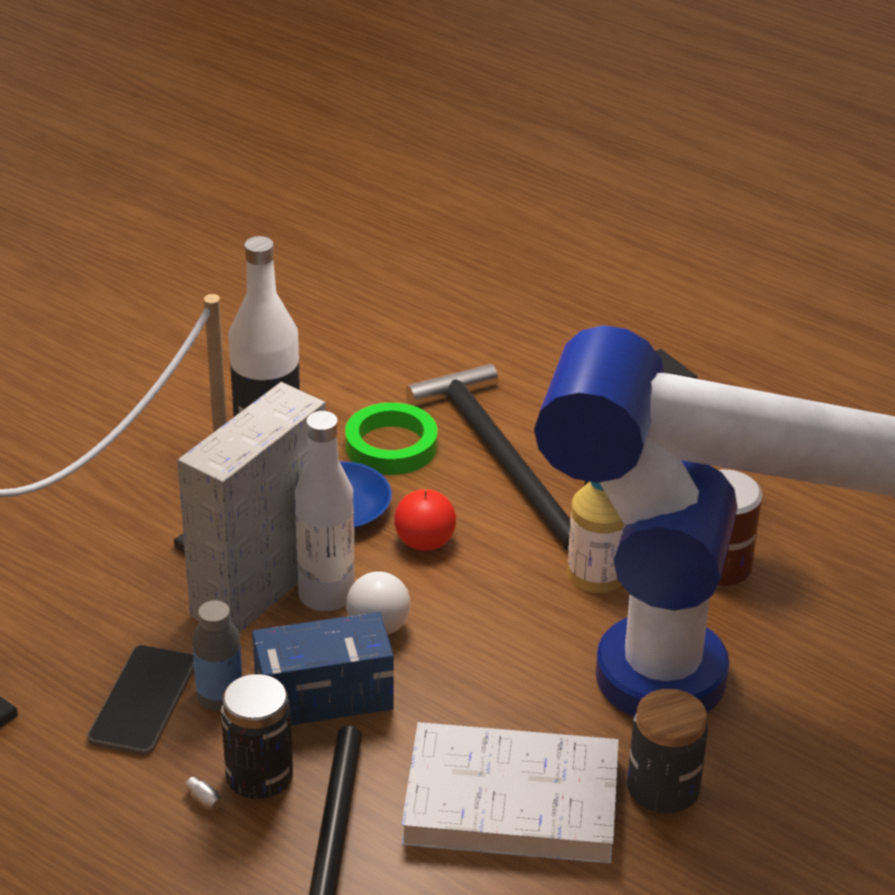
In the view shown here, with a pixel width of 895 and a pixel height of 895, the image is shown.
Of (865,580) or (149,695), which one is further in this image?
(865,580)

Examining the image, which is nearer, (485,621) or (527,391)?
(485,621)

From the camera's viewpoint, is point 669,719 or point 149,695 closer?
point 669,719

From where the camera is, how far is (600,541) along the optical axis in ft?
7.22

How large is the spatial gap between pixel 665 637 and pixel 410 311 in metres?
0.75

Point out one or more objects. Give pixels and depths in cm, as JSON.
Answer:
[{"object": "bottle", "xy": [324, 520], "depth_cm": 213.9}, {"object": "ball", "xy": [380, 599], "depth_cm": 214.4}]

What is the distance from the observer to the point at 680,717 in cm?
195.2

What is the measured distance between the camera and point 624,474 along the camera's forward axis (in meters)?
1.93

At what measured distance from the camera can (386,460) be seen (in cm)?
238.6

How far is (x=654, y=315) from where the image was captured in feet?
8.74

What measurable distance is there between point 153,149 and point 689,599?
1.30m

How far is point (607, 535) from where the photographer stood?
2195 mm

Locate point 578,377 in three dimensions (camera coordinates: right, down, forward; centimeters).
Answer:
(11.9, -6.4, 190.6)

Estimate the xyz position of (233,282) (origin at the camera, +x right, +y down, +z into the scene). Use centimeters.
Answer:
(-27.7, -21.4, 270.8)

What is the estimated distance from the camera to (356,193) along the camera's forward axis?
288.7 centimetres

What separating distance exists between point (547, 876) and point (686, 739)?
0.591ft

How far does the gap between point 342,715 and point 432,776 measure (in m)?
0.14

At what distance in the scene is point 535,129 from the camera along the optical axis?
303.6cm
